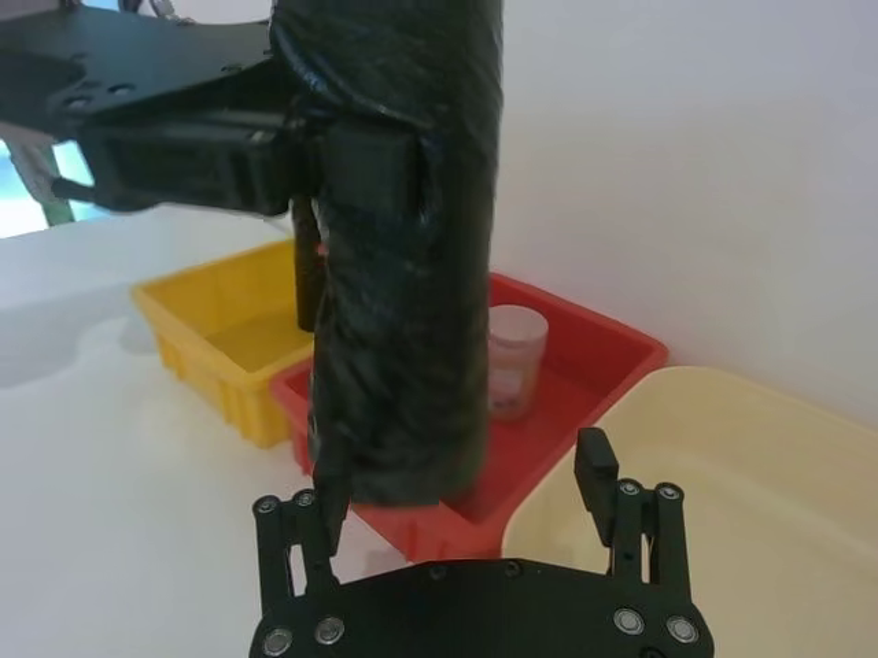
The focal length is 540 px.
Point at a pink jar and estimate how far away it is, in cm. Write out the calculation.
Pixel: (516, 328)
Edges: (518, 306), (518, 417)
Span in pixels = 417 - 306 = 111 px
Real span ~ 8.6 cm
Depth = focal length * real span / span in pixels = 540 * 8.6 / 111 = 41.8 cm
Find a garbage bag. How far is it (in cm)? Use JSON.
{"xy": [401, 339], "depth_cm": 13.4}
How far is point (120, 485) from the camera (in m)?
0.360
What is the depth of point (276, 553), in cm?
11.7
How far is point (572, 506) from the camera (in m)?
0.332
